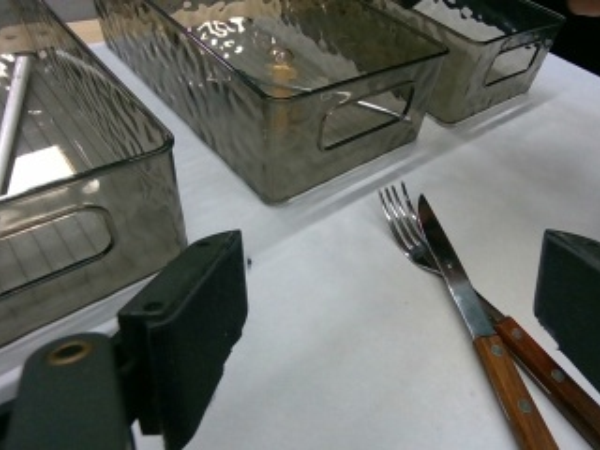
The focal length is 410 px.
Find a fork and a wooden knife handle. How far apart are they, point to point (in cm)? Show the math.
Fork: pixel (589, 419), depth ~ 18.6 cm
Wooden knife handle: pixel (527, 424), depth ~ 17.9 cm
Difference in the image plane ~ 3.1 cm
Depth difference = 18.6 - 17.9 = 0.7 cm
Straight-line distance = sqrt(difference in the image plane**2 + depth difference**2) = sqrt(3.1**2 + 0.7**2) = 3.2 cm
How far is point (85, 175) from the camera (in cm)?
15.0
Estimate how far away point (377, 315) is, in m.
0.217
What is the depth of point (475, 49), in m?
0.310
